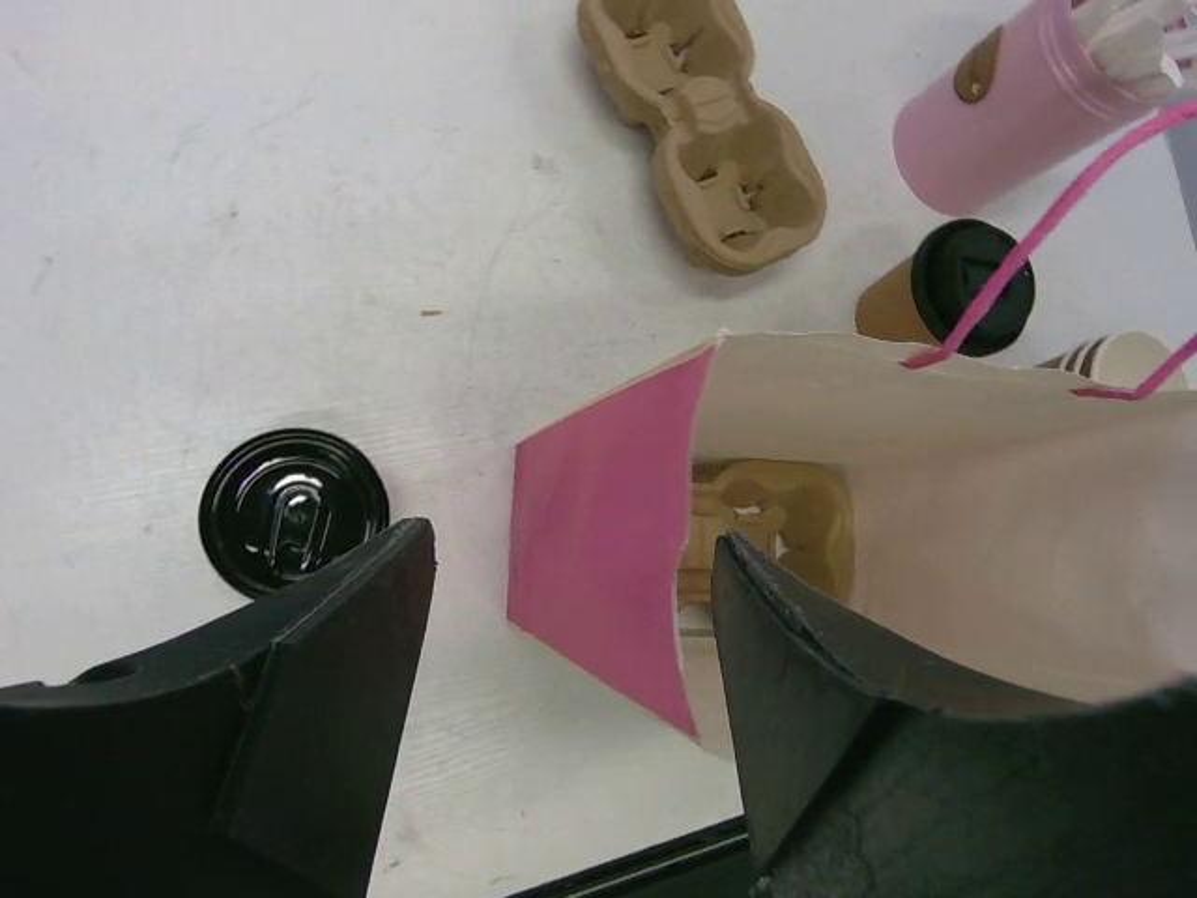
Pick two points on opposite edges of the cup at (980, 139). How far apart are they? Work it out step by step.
Real size ≈ 14.8 cm
Endpoints: (913, 191), (1089, 58)
Apparent size = √((1089 − 913)² + (191 − 58)²) = 221 px
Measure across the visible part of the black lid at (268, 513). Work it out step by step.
Real size ≈ 8.7 cm
Endpoints: (205, 552), (364, 456)
Apparent size = √((364 − 205)² + (552 − 456)²) = 186 px
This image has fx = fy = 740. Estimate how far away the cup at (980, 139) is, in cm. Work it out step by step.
Distance from the camera = focal length × real size / apparent size = 740 × 14.8 / 221 = 49.6 cm
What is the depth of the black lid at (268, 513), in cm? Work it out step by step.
Distance from the camera = focal length × real size / apparent size = 740 × 8.7 / 186 = 34.6 cm
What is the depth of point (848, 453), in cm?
42.5
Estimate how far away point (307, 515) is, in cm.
38.0
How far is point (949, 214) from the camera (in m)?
0.59
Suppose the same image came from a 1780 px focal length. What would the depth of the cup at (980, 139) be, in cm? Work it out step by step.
Distance from the camera = focal length × real size / apparent size = 1780 × 14.8 / 221 = 119.2 cm
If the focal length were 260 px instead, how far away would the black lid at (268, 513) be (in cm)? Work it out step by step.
Distance from the camera = focal length × real size / apparent size = 260 × 8.7 / 186 = 12.2 cm
